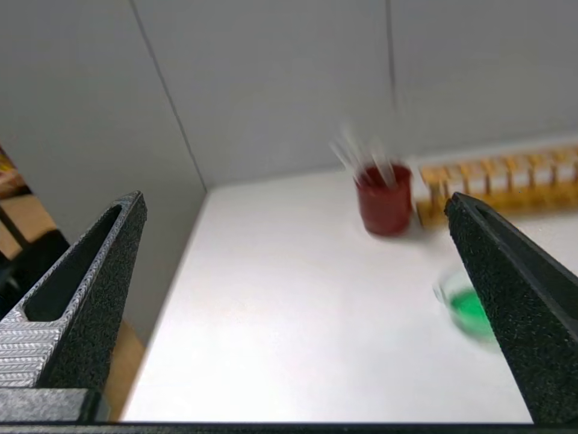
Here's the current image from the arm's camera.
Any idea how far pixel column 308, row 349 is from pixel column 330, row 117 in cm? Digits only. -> 43.7
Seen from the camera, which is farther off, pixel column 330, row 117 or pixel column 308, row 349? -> pixel column 330, row 117
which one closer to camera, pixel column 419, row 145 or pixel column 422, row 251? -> pixel column 422, row 251
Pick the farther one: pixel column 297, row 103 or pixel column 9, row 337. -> pixel column 297, row 103
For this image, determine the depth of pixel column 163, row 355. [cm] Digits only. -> 50.6
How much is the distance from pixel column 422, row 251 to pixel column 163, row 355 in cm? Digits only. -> 38.0
